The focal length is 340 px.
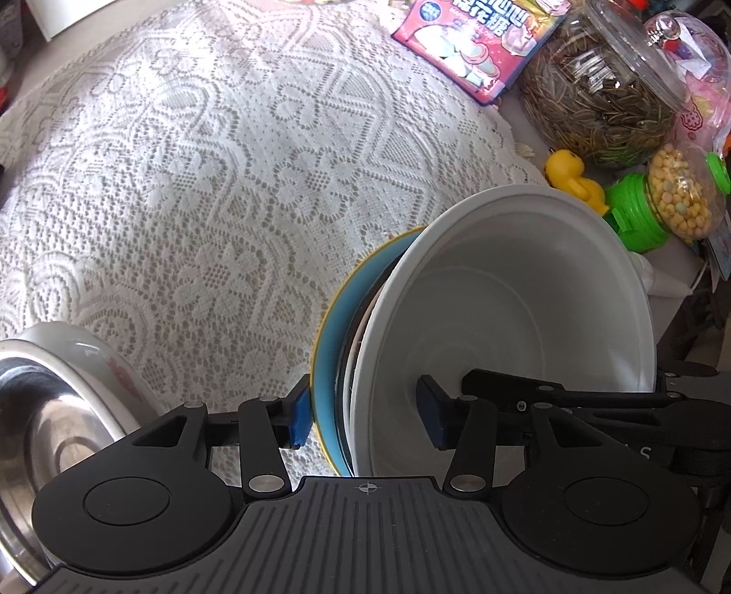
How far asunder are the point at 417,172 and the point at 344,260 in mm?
89

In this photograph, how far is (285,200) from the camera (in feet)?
0.717

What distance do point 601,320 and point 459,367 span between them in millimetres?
72

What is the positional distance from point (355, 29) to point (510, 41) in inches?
5.89

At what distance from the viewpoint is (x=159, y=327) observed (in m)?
0.191

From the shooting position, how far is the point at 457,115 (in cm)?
25.4

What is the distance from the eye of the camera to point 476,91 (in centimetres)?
26.1

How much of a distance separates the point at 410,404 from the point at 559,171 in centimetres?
24.4

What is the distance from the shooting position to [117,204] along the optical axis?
19.6 cm

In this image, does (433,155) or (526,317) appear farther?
(433,155)

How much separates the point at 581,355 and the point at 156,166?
0.980 feet

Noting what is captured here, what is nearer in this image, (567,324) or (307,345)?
(567,324)

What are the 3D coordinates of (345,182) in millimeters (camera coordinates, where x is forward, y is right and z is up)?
(229, -15, 83)

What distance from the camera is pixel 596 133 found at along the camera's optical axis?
0.211 meters

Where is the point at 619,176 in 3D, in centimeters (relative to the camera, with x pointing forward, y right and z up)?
(24.9, 24.6, 12.2)

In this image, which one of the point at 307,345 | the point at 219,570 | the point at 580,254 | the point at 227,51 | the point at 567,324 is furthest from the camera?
the point at 227,51

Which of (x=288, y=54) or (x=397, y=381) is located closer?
(x=397, y=381)

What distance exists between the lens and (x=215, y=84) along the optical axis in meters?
0.224

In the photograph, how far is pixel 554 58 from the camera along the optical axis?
19.8 cm

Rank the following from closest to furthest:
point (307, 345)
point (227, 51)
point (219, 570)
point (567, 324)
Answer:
point (219, 570), point (567, 324), point (307, 345), point (227, 51)

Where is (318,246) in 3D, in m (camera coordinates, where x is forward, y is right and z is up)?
(0.218, -0.031, 0.036)

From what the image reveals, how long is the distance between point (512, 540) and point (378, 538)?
0.023 metres

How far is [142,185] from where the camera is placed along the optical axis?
7.94 inches
